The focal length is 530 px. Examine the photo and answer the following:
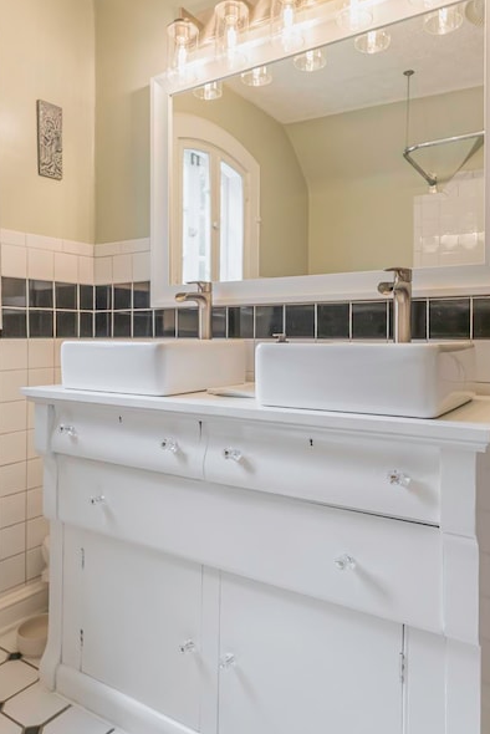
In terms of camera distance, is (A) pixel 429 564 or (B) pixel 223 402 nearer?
(A) pixel 429 564

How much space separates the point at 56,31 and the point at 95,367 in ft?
4.65

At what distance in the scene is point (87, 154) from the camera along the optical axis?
2.10 m

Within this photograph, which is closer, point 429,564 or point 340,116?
point 429,564

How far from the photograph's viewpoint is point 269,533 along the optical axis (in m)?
1.11

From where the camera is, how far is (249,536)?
1.14 m

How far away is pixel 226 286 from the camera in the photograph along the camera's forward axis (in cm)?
172

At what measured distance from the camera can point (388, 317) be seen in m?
1.45

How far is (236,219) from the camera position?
5.57 ft

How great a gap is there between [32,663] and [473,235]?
1807 millimetres

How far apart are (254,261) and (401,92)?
2.08 feet

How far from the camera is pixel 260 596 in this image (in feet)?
3.82

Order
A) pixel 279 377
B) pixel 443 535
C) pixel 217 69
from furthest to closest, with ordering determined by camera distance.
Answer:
pixel 217 69 → pixel 279 377 → pixel 443 535

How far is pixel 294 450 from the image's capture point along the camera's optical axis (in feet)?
3.45

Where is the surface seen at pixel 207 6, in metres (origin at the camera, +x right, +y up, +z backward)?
(-0.13, 1.22, -1.73)

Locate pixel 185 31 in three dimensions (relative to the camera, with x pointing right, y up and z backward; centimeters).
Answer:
(-20, 113, -173)

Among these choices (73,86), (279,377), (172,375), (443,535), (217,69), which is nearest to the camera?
(443,535)

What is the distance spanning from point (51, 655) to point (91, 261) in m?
1.36

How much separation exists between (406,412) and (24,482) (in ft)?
5.03

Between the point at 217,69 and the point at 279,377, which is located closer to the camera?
the point at 279,377

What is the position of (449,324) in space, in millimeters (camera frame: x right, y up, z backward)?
(535, 115, -1355)

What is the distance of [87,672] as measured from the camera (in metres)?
1.50

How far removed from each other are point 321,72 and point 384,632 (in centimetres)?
145
